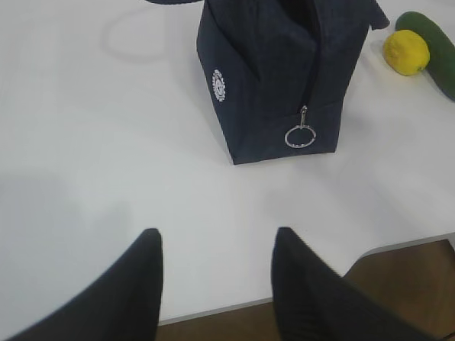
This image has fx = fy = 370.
- lateral move to align with the bag at pixel column 272, row 69 (cm): 4.8 to the right
- the bag at pixel column 272, row 69 forward distance from tips along the gripper's axis (cm): 22.4
- Gripper-view vertical move to the bag at pixel column 272, row 69: up
